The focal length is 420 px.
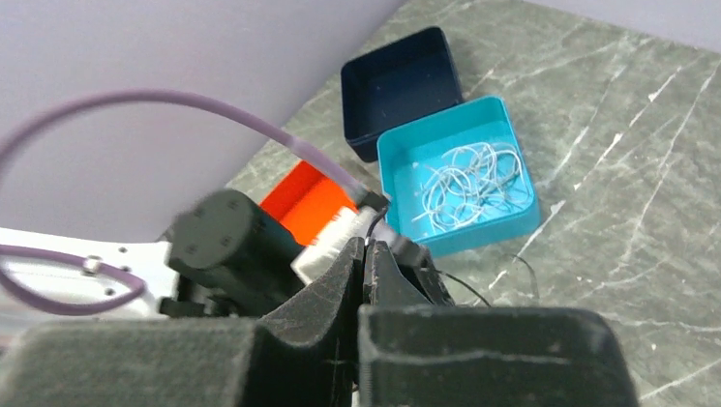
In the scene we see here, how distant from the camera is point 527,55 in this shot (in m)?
0.627

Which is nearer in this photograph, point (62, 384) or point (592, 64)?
point (62, 384)

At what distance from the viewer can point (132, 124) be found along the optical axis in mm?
675

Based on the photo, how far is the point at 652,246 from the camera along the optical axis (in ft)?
1.425

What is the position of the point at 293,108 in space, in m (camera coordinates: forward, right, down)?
(0.828, -0.129, -0.186)

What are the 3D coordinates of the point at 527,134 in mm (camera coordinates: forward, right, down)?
(564, 232, -95)

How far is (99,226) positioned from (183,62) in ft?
1.026

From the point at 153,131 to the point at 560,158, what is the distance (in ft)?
2.047

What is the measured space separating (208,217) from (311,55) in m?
0.583

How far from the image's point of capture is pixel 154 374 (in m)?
0.032

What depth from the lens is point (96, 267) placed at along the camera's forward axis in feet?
1.047

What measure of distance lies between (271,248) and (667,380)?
38.8cm

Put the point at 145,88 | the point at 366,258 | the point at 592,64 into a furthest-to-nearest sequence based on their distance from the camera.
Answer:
the point at 145,88
the point at 592,64
the point at 366,258

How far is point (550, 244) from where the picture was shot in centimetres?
48.6

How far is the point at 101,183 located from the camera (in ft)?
2.283

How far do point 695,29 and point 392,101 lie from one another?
428mm

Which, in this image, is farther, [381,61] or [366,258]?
[381,61]

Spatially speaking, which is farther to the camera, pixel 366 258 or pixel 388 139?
pixel 388 139

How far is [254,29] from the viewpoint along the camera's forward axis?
2.316ft

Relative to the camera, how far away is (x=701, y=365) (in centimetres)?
37.2

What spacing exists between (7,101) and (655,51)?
864mm

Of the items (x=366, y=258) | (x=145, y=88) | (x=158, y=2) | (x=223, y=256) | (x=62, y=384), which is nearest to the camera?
(x=62, y=384)

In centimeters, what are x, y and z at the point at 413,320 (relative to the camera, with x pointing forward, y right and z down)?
(3.3, 0.4, 0.9)
